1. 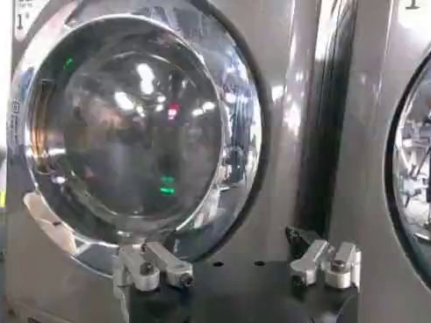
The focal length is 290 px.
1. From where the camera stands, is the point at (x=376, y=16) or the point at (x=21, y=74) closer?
The point at (x=376, y=16) is nearer.
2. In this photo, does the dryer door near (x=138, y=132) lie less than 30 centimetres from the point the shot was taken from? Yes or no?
no
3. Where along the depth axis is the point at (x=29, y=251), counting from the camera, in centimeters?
Roughly 68.2 centimetres from the viewpoint.
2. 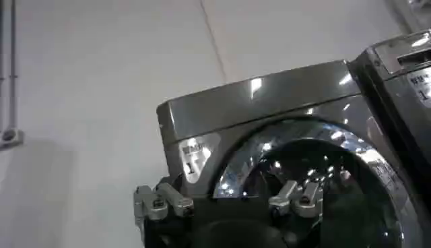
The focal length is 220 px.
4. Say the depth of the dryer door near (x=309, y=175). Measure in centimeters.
Its depth is about 65.0 centimetres.
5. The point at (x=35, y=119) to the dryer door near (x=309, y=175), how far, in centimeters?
154.0 centimetres
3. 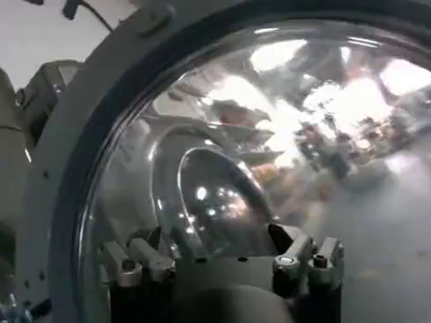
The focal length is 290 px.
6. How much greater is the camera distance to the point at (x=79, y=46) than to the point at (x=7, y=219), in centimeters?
It's 162.4 centimetres farther away.
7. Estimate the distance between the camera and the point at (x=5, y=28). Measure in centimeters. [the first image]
Looks like 145.8 centimetres.
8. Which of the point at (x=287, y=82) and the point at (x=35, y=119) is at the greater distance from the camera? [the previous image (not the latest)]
I think the point at (x=35, y=119).
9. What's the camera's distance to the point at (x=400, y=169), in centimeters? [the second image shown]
66.7 centimetres from the camera.
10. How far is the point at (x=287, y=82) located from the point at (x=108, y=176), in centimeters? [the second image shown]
About 108.0 centimetres apart.
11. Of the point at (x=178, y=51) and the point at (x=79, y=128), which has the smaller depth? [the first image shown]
The point at (x=178, y=51) is closer to the camera.
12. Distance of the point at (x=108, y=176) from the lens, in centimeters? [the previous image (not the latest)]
The point at (x=108, y=176) sits about 125.1 centimetres away.
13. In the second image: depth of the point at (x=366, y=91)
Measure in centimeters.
Approximately 77.1 centimetres.
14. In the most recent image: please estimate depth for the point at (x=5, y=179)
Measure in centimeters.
Looks like 36.2 centimetres.
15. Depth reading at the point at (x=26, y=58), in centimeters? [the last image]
The camera is 152.2 centimetres from the point at (x=26, y=58).
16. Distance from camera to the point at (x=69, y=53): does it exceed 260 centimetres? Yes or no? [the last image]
no
